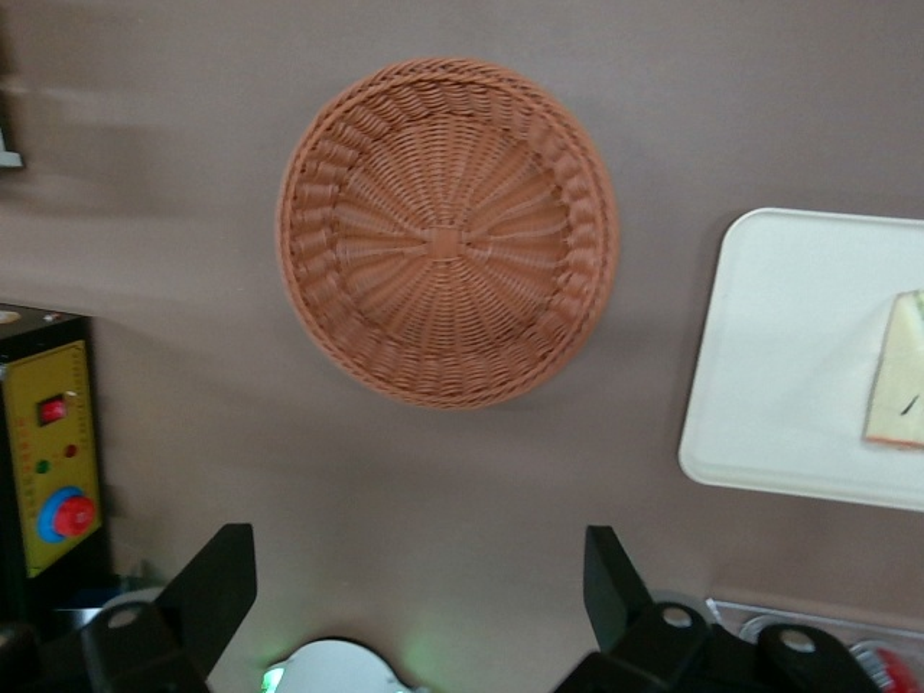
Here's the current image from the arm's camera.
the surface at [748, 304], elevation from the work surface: 0.0 centimetres.
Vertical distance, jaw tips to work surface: 38.9 centimetres.
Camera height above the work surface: 52.8 centimetres.
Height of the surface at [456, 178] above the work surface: 1.7 centimetres.
